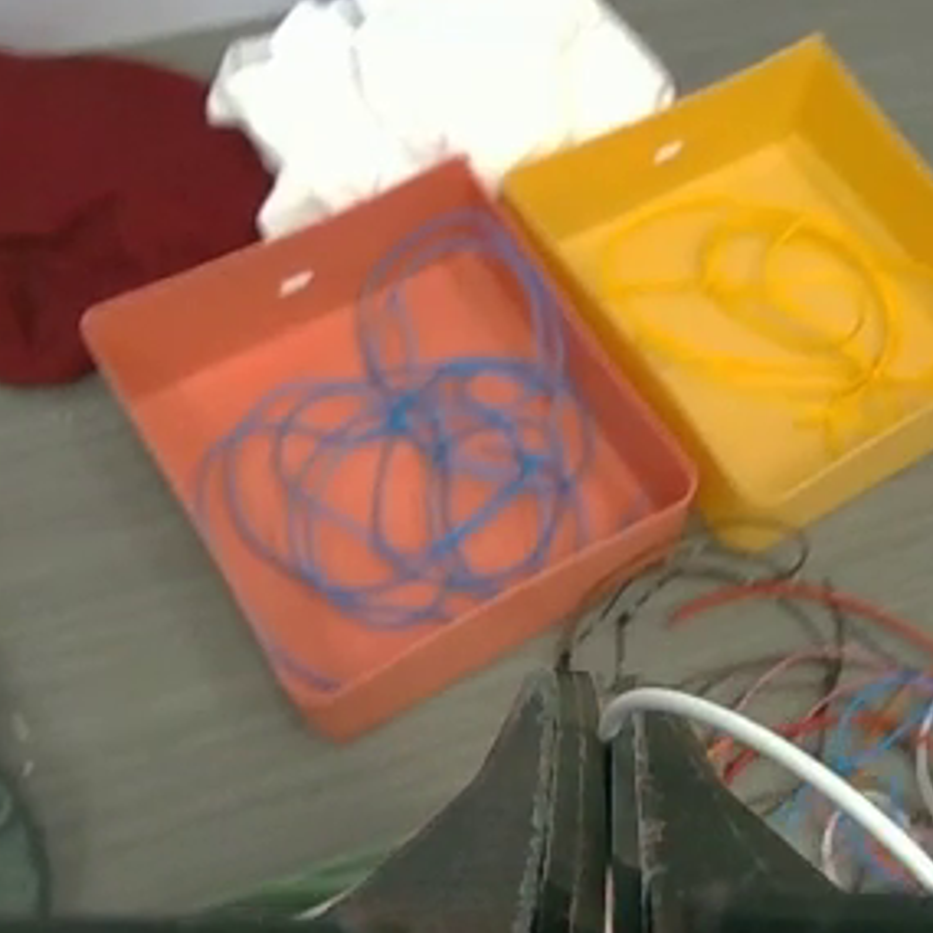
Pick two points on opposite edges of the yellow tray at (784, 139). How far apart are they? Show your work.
Actual span ≈ 20.6 cm
Opposite edges: (687, 100), (914, 461)
Span in pixels = √((914 - 687)² + (461 - 100)²) = 426 px
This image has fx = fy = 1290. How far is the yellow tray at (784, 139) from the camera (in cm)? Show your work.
Depth = focal length · actual span / span in pixels = 1290 · 20.6 / 426 = 62.4 cm
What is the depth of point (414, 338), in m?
0.607
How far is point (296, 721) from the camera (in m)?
0.523
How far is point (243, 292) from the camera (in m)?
0.562
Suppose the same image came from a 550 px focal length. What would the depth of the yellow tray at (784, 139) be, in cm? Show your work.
Depth = focal length · actual span / span in pixels = 550 · 20.6 / 426 = 26.6 cm
